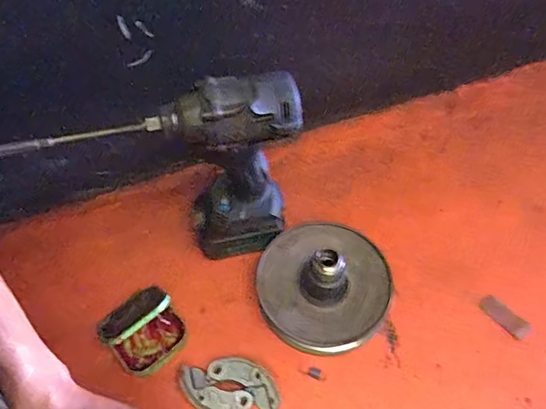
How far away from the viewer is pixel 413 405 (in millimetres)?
482

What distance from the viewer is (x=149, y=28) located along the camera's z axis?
0.477 m

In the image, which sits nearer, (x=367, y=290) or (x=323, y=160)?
(x=367, y=290)

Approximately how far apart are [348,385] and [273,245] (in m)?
0.188

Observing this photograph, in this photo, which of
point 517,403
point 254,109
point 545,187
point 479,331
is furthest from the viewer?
point 545,187

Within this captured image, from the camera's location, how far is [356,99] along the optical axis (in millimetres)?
677

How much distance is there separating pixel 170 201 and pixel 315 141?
0.249 meters

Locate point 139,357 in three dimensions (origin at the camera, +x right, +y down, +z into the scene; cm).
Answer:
(-15.5, 17.7, 51.0)

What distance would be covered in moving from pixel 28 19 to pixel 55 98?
9.0 cm

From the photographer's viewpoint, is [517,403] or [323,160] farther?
[323,160]

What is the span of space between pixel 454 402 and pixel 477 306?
12.4 centimetres

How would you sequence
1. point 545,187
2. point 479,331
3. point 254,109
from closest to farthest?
point 254,109 → point 479,331 → point 545,187

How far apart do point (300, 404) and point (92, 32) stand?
0.466 metres

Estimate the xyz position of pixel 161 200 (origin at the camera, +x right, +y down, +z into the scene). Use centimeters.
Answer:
(-16.0, -0.6, 63.4)

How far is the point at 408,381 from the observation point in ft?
1.633

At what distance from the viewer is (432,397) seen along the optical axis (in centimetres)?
48.9

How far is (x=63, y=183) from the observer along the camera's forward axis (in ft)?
1.956

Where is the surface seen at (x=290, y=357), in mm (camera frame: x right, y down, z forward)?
(20, 179, 511)

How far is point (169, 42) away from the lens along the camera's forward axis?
0.493 metres

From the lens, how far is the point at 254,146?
0.432 metres

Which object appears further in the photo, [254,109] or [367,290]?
[367,290]

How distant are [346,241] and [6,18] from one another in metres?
0.468

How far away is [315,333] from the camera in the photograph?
520 mm
